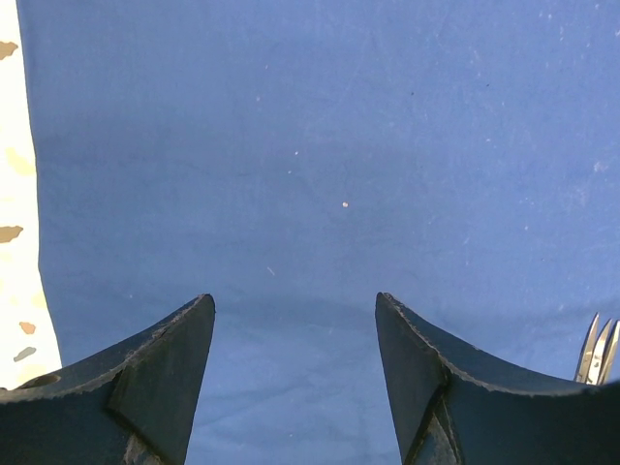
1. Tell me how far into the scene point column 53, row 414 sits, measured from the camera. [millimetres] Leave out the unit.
55
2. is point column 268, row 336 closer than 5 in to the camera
Nope.
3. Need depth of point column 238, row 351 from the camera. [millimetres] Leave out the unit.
273
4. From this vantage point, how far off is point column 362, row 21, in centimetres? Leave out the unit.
23.8
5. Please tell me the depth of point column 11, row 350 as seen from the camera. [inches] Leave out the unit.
9.8
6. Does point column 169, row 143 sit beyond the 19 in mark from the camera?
Nope.
